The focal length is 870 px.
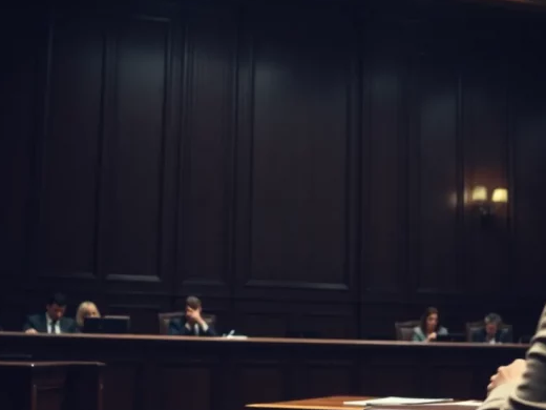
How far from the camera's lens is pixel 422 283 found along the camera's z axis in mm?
9940

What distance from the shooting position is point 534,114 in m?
10.6

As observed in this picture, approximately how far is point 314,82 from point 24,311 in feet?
13.1

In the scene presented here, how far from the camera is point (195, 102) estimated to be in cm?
943

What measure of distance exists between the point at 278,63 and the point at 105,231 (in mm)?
2702

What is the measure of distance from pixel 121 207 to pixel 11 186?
110 centimetres

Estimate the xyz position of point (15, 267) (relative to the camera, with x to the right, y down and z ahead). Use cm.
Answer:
(-252, 61, 858)

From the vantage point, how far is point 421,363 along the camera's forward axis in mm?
7267

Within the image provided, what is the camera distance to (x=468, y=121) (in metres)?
10.4

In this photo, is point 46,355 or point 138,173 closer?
point 46,355

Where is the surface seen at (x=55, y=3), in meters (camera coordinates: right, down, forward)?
(-2.22, -2.05, 9.04)

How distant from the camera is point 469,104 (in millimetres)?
10406

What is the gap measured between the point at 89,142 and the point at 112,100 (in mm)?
511

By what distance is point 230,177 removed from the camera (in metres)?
9.44

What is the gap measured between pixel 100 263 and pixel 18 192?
1062mm

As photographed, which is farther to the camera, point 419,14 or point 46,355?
point 419,14

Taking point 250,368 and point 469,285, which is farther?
point 469,285

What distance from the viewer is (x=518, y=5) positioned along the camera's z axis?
33.7ft

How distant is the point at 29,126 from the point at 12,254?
1.31 meters

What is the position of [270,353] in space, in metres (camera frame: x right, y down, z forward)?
(-0.02, 1.18, 6.88)

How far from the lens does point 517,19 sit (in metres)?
10.5
